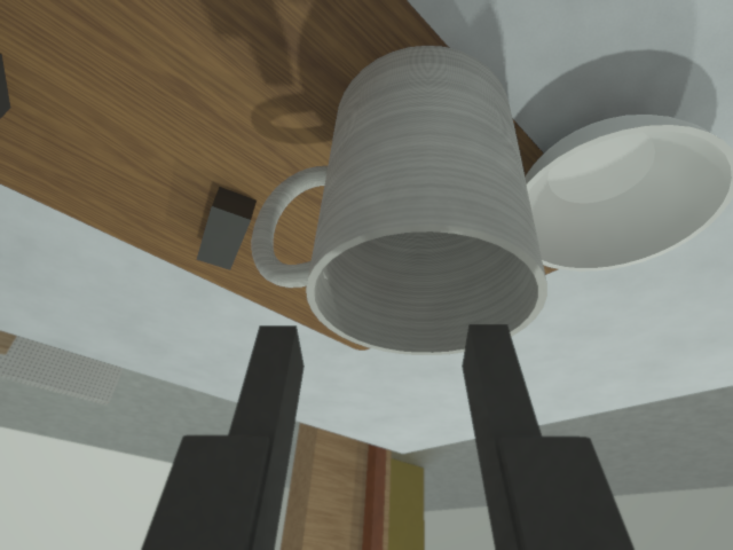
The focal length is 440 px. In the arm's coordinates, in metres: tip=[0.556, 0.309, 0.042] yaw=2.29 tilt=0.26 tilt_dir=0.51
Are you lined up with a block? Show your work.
Block: at (226, 228)
Where the gripper would land: (392, 138)
Error right in the picture ≈ -0.105 m
Error up in the picture ≈ -0.061 m
Picture right, in the arm's axes = (cos(yaw), sin(yaw)) = (cos(2.29), sin(2.29)) = (-0.659, 0.752)
Picture up, in the arm's axes = (-sin(yaw), cos(yaw)) = (-0.752, -0.659)
Move = error right × picture right + error up × picture up = -0.105 × (-0.659, 0.752) + (-0.061) × (-0.752, -0.659) = (0.115, -0.039) m
New position = tip + move = (0.556, 0.309) + (0.115, -0.039) = (0.671, 0.270) m
Distance to move = √(0.115² + (-0.039)²) = 0.121 m
Lined up (within 0.02 m)? 0.121 ≥ 0.02, so no
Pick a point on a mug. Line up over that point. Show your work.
Mug: at (416, 177)
Where the gripper would land: (392, 138)
Error right in the picture ≈ 0.010 m
Error up in the picture ≈ 0.046 m (measured in the arm's xy plane; from this camera angle, the point appears below the landing spot)
Picture right, in the arm's axes = (cos(yaw), sin(yaw)) = (cos(2.29), sin(2.29)) = (-0.659, 0.752)
Picture up, in the arm's axes = (-sin(yaw), cos(yaw)) = (-0.752, -0.659)
Move = error right × picture right + error up × picture up = 0.010 × (-0.659, 0.752) + 0.046 × (-0.752, -0.659) = (-0.041, -0.023) m
New position = tip + move = (0.556, 0.309) + (-0.041, -0.023) = (0.515, 0.286) m
Distance to move = √((-0.041)² + (-0.023)²) = 0.047 m
Already lined up (within 0.02 m)? 0.047 ≥ 0.02, so no
